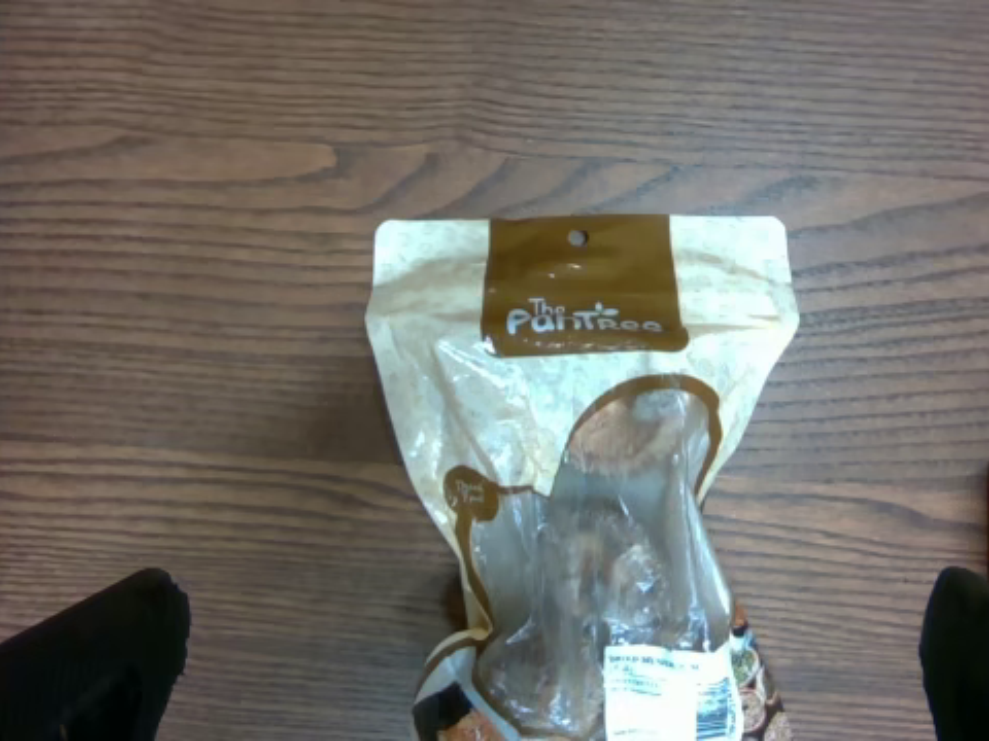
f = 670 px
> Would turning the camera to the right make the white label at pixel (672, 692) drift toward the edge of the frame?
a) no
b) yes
a
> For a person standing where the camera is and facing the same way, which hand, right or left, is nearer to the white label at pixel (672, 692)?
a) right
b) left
a
